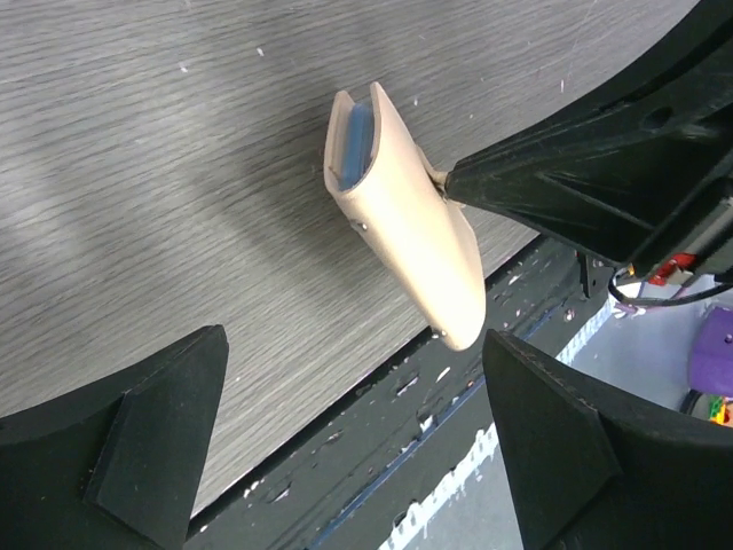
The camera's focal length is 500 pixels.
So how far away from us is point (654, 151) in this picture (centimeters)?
17.3 cm
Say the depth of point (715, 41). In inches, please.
6.2 in
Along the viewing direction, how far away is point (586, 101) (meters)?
0.185 m
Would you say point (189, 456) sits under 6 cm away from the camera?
nope
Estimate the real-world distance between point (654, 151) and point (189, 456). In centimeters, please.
17.7 cm
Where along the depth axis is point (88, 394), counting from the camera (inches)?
3.5 in
